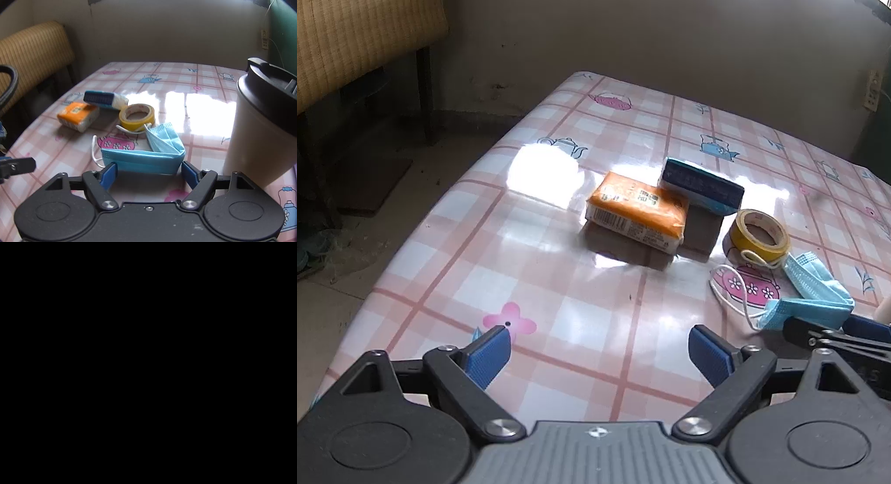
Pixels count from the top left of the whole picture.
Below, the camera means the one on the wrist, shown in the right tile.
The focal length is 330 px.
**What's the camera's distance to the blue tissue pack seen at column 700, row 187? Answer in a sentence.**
The blue tissue pack seen at column 700, row 187 lies at roughly 254mm from the camera.

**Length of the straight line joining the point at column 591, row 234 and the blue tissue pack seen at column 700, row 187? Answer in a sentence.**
The segment joining the point at column 591, row 234 and the blue tissue pack seen at column 700, row 187 has a length of 97mm.

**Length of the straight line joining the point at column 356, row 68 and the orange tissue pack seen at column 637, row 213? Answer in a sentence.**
In the real scene, the point at column 356, row 68 and the orange tissue pack seen at column 637, row 213 are separated by 743mm, point to point.

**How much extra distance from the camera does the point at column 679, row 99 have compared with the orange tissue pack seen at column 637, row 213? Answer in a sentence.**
The range offset of the point at column 679, row 99 beyond the orange tissue pack seen at column 637, row 213 is 274mm.

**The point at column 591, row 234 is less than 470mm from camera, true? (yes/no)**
yes

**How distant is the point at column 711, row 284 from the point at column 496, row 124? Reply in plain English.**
Straight-line distance, the point at column 496, row 124 to the point at column 711, row 284: 1105mm.

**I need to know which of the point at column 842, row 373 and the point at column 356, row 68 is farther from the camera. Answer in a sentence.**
Out of the point at column 842, row 373 and the point at column 356, row 68, the one further from the camera is the point at column 356, row 68.

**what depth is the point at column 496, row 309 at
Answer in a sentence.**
The image puts the point at column 496, row 309 at a depth of 188mm.

